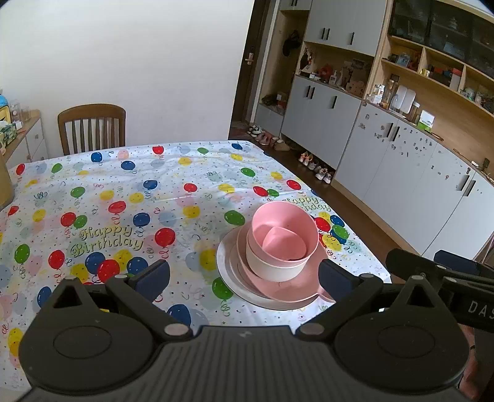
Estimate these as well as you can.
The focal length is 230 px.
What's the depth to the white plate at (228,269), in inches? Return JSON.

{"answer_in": 15.1}

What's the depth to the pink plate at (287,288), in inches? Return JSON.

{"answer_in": 14.5}

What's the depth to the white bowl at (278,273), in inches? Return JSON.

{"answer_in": 13.9}

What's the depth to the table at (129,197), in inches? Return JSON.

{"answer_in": 20.3}

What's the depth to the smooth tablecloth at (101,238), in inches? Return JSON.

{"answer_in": 15.8}

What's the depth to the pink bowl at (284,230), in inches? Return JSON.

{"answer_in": 15.5}

